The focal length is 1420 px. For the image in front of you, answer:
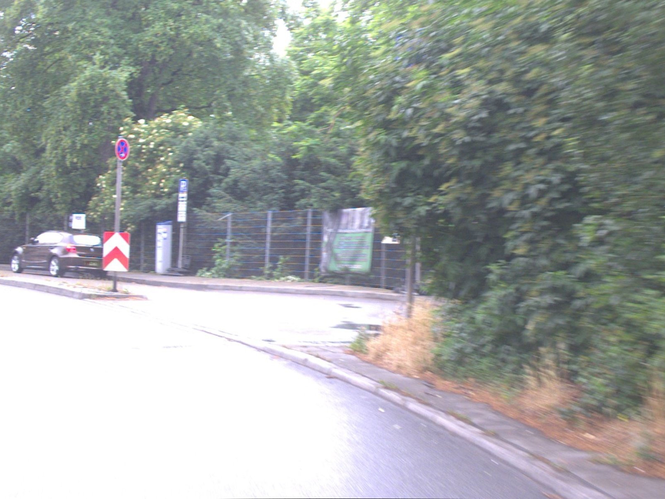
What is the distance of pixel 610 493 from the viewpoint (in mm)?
7709

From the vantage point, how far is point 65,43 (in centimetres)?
5295

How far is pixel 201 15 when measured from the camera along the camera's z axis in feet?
161

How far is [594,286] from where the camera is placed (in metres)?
11.1

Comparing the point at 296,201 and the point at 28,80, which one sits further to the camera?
the point at 28,80

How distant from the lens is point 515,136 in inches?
462

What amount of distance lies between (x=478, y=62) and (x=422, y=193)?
1372 millimetres

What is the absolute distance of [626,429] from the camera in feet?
30.7

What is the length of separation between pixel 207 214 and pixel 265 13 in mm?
11201

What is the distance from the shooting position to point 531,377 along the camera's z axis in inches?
461

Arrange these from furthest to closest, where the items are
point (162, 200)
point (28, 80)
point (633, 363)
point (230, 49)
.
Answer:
point (230, 49), point (28, 80), point (162, 200), point (633, 363)

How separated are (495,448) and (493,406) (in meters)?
2.00

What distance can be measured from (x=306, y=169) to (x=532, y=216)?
29.9 meters

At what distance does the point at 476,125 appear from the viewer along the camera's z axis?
11554mm

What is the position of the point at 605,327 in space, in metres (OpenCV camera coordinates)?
(2.10, 0.60, 10.96)

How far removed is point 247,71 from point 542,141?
41.6m

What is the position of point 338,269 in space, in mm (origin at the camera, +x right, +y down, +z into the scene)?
(159, 500, 36253)

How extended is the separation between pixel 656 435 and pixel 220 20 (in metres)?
43.0

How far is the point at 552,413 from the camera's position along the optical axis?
34.2ft

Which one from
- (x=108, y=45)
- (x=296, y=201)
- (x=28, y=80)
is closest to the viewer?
(x=296, y=201)

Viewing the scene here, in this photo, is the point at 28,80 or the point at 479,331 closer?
the point at 479,331

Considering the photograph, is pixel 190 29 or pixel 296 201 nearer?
pixel 296 201

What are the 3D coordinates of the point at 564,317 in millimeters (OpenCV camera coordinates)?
(1847, 535, 11337)
